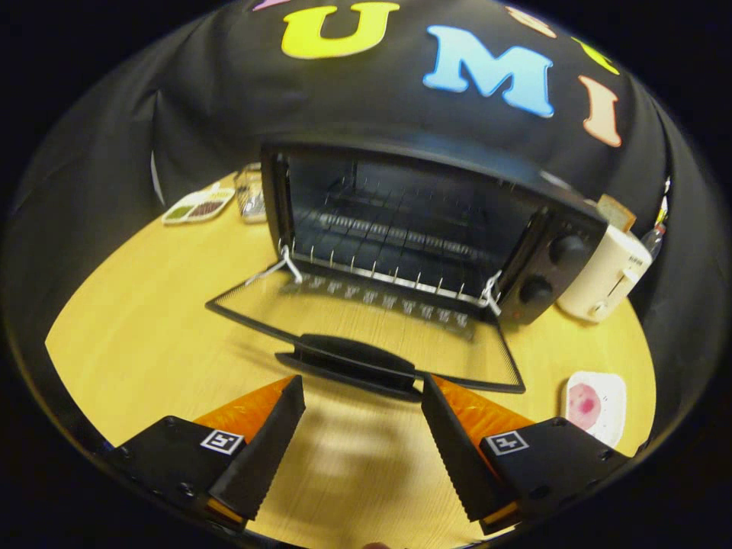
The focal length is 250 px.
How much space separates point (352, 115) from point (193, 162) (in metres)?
0.447

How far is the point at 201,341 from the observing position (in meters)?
0.232

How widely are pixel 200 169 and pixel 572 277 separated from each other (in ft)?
2.689

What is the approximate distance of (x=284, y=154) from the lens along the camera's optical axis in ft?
0.648

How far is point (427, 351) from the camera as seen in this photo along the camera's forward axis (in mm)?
254

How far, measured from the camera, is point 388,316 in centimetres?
29.0

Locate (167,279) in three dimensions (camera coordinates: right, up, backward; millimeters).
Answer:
(-324, -7, -301)

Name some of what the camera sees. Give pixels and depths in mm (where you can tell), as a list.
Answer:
- cream toaster [608, 278]
- food [592, 404]
- toaster oven door [371, 324]: 280 mm
- small divided dish [200, 204]: 455 mm

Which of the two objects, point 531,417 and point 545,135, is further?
point 545,135

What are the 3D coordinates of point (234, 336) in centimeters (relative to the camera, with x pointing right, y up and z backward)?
(-15.2, -8.1, -24.6)

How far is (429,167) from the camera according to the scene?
0.175 m

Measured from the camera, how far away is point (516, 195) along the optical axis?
0.547 feet

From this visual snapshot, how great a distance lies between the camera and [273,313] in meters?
0.276

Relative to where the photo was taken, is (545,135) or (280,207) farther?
(545,135)

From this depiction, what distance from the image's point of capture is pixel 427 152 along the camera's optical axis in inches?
6.78

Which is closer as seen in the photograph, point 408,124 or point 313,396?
point 313,396

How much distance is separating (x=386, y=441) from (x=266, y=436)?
0.472 feet

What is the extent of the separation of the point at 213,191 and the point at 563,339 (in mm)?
809
